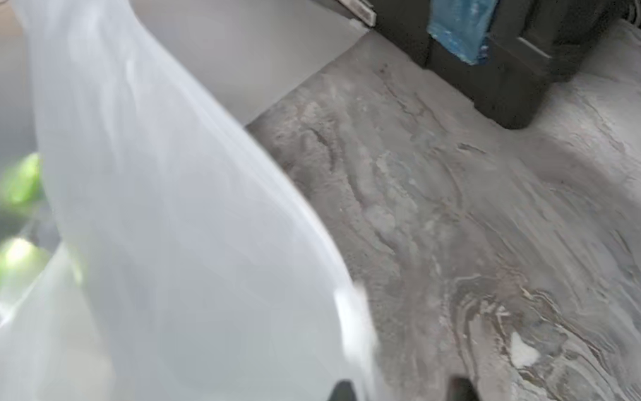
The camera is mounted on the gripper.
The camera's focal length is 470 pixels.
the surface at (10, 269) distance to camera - 359 mm
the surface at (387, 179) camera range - 373 mm
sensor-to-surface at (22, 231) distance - 360 mm
